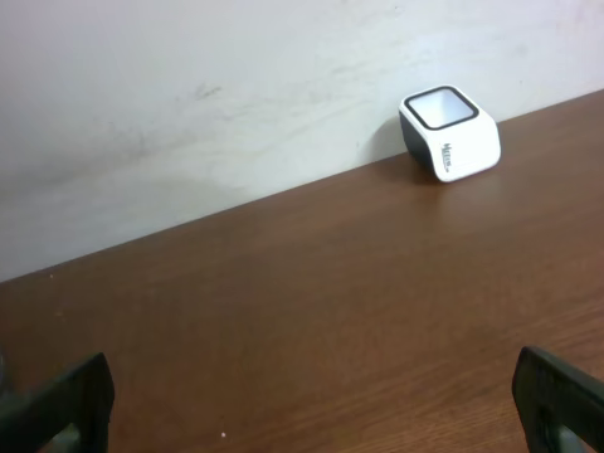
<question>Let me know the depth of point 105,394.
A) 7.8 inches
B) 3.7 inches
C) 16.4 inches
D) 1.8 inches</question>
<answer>B)</answer>
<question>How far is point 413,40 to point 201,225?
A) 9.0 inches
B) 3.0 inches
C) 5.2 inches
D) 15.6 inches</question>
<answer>D)</answer>
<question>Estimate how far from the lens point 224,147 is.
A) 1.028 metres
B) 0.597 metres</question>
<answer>B)</answer>
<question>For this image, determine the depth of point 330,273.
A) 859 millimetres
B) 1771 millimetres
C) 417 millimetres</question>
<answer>C)</answer>
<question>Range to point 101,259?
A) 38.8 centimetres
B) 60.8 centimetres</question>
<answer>B)</answer>
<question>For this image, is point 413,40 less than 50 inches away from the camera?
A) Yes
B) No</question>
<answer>A)</answer>
